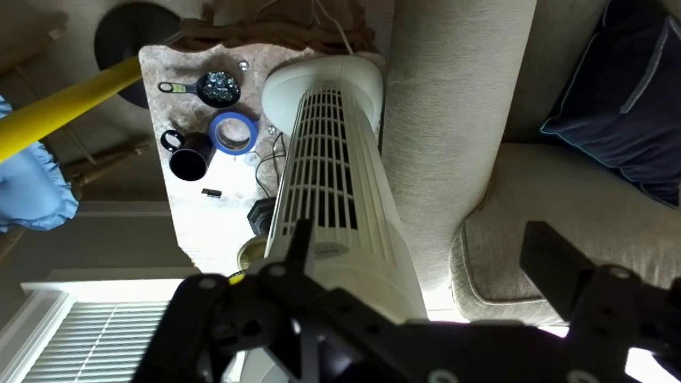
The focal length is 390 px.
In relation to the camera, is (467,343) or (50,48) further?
(50,48)

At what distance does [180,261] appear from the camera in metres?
1.314

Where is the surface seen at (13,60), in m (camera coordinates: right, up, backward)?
(-1.050, 0.421, -1.242)

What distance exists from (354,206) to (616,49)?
821 millimetres

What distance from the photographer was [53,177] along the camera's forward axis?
41.20 inches

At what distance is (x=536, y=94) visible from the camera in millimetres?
1006

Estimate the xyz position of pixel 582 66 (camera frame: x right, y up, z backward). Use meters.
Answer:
(0.551, 0.293, -0.901)

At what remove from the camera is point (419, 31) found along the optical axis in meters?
0.743

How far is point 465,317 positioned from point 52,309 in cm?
111.1

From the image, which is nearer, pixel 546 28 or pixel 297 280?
pixel 297 280

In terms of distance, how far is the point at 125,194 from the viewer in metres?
1.565

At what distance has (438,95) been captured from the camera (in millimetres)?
773

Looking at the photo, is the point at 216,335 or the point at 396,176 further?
the point at 396,176

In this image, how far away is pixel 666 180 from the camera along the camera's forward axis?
0.927 meters

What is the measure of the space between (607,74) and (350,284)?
878 millimetres

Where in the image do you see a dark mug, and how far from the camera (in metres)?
[190,159], 0.891 metres

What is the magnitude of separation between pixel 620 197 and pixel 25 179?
150.1cm

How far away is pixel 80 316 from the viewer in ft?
3.677

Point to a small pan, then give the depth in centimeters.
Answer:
[218,89], 87.4 centimeters
